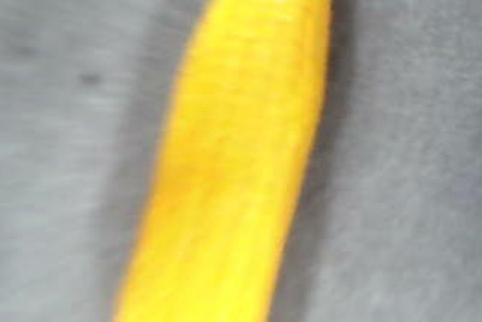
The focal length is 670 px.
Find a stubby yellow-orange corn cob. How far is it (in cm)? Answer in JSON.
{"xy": [248, 91], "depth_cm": 17.4}
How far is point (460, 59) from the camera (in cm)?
19.4
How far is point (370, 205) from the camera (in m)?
0.199
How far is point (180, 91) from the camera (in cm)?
18.7
